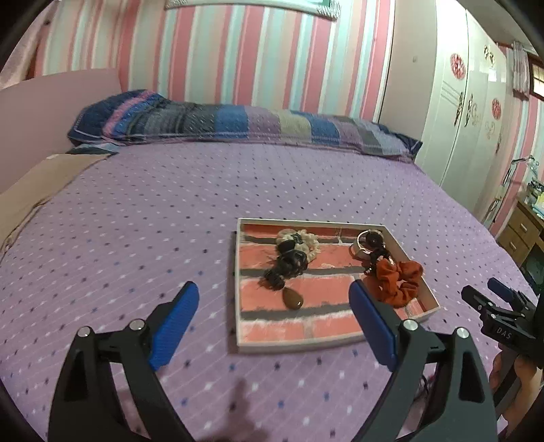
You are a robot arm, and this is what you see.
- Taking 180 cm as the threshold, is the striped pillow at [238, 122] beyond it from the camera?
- no
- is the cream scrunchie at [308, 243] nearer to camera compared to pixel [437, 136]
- yes
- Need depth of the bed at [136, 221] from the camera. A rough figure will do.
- 39 cm from the camera.
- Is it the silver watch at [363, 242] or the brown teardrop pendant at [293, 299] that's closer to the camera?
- That's the brown teardrop pendant.
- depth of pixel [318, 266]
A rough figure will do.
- 36 cm from the camera.
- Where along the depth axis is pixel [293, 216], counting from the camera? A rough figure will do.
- Approximately 48 cm.
